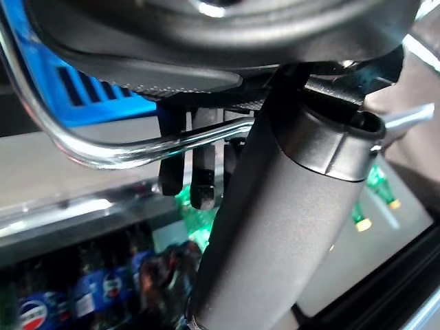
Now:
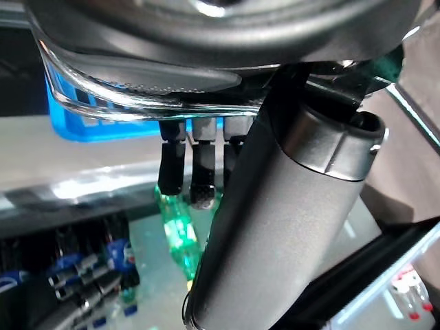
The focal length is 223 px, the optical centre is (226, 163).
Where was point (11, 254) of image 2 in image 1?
[37, 274]
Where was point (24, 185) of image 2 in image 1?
[38, 204]
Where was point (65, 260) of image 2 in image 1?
[90, 277]
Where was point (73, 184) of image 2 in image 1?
[89, 198]
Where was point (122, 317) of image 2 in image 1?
out of view
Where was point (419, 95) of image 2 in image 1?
out of view
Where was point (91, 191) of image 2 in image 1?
[109, 204]
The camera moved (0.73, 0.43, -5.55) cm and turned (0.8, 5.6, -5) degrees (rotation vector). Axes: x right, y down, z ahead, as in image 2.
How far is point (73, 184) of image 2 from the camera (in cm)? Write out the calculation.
Match in image 1: (89, 198)
Lens distortion: small
With the camera's turn undone = (89, 198) rotated by (-0.8, -5.6, 5) degrees = (54, 190)
Disparity in x = 54 − 73 = -19 px
Pixels from centre = 54 − 226 = -172 px
Depth = (focal length × move right − pixels from centre × move ahead) / disparity = (223 × 0.73 − (-172) × (-5.55)) / (-19) = (162.79 − 954.6) / (-19) = -791.81 / (-19) = 41.7 cm
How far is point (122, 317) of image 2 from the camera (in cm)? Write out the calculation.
Match in image 1: out of view, so can't triangulate
Depth ≈ 56.6 cm
